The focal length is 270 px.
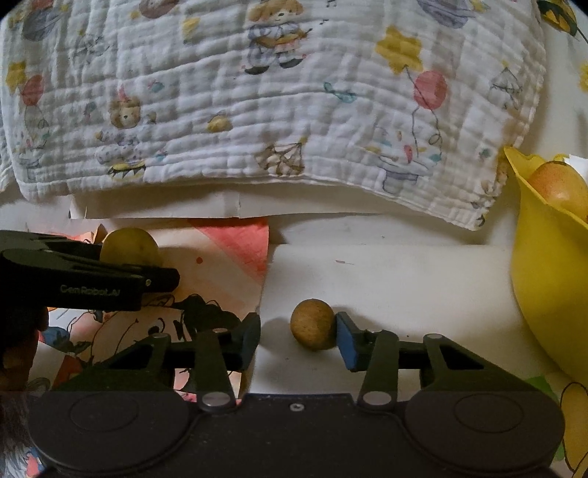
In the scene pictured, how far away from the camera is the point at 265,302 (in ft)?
0.629

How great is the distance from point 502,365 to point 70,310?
0.344 meters

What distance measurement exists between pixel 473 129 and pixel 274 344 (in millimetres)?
192

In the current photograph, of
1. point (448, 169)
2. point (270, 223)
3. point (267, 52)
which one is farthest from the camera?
point (270, 223)

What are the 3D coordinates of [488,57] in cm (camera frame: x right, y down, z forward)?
(11.9, -12.3, 10.6)

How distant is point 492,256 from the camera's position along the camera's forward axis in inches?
8.09

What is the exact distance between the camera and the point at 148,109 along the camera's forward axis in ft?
0.513

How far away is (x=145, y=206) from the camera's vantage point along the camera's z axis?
0.701 feet

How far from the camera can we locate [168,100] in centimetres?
15.4

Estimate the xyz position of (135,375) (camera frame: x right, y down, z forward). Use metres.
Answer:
(-0.043, 0.032, 0.058)

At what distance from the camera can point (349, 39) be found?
0.403 feet

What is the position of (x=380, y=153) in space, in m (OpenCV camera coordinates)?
(0.053, -0.064, 0.163)

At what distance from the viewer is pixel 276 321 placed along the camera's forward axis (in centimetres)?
17.8

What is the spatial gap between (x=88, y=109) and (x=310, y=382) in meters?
0.251

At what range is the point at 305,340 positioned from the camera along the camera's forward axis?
14.4 centimetres

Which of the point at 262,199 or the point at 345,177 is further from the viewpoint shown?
the point at 262,199

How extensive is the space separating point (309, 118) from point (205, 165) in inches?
3.10

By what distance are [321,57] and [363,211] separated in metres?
0.125

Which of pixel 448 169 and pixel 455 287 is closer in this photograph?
pixel 448 169

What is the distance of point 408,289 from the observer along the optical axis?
19.0cm

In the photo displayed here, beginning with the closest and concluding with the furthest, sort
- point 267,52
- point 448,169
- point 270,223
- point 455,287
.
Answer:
1. point 267,52
2. point 448,169
3. point 455,287
4. point 270,223

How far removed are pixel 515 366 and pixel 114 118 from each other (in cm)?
33.1

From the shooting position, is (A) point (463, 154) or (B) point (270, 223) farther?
(B) point (270, 223)
